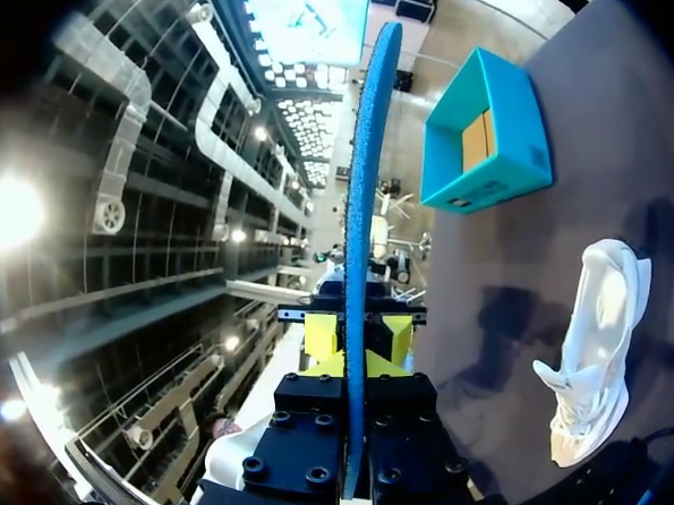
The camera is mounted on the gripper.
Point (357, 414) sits 70 millimetres from the camera.
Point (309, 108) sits 6458 millimetres from the camera.
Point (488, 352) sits 412 millimetres from the camera.
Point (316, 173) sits 7231 millimetres from the camera.
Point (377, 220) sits 2953 millimetres from the camera.
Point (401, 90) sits 4584 millimetres from the camera.
